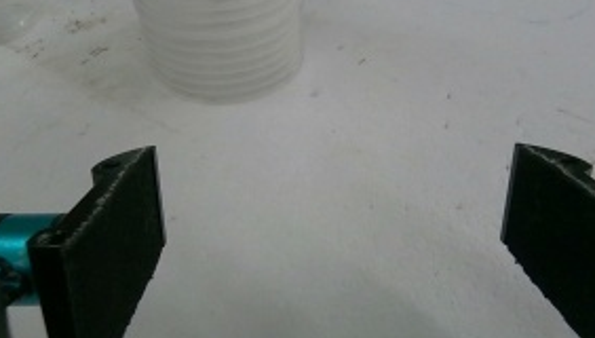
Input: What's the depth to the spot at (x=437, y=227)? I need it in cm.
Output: 14.8 centimeters
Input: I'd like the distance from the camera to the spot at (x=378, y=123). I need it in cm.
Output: 18.2 centimeters
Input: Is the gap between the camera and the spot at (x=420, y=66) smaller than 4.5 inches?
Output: No
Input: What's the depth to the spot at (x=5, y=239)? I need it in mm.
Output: 69 millimeters
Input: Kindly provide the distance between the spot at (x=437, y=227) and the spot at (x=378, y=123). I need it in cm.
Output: 5.1 centimeters
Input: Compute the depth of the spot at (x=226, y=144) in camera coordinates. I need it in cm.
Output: 17.3 centimeters
